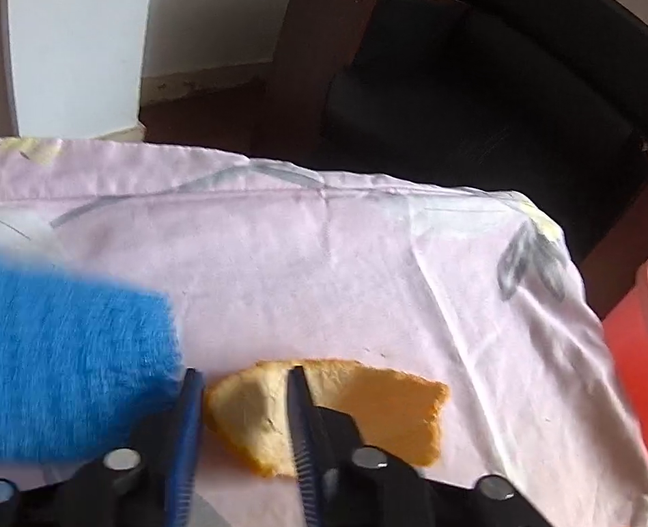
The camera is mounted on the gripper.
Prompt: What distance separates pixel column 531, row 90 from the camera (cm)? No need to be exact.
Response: Depth: 90 cm.

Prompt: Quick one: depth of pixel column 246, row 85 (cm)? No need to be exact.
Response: I'd estimate 126 cm.

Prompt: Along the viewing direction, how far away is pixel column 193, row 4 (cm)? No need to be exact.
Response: Somewhere near 94 cm.

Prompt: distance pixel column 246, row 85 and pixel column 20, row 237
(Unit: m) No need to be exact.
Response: That's roughly 1.27 m.

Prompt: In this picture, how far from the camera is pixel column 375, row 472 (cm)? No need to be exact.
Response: It's roughly 7 cm from the lens.

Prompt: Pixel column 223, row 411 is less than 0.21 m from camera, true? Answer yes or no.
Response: yes

